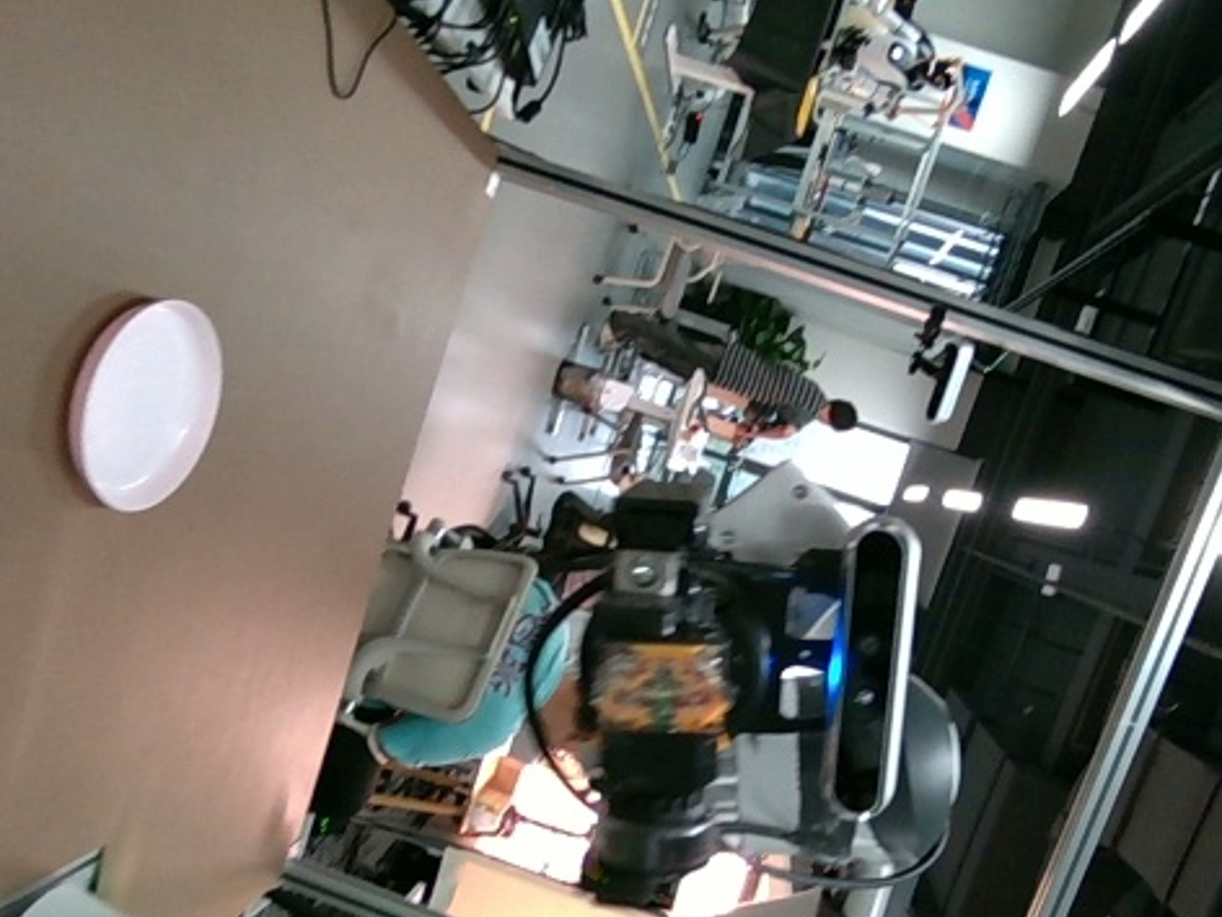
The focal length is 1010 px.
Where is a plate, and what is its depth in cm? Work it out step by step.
Pixel: (148, 384)
Opposite edges: (110, 507), (178, 300)
Size in the image = √((178 − 110)² + (507 − 300)²) = 218 px
True size ≈ 18.5 cm
Distance = focal length × true size ÷ size in the image = 1010 × 18.5 ÷ 218 = 85.7 cm
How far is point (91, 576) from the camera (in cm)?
87.4
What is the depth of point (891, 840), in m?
0.505
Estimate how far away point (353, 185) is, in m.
1.113
